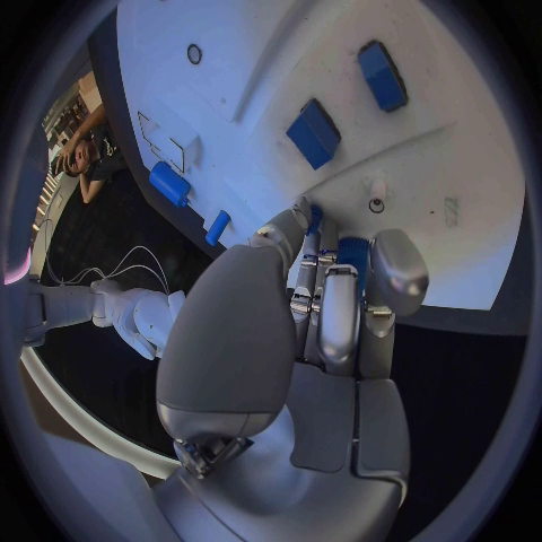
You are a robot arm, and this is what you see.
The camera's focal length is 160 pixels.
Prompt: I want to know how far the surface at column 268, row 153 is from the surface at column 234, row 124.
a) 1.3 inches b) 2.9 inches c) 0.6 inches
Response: a

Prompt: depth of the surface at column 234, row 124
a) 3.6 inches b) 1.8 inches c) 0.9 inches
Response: a

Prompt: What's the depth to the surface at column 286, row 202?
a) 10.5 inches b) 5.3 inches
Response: b

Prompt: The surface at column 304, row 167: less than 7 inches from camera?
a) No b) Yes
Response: b

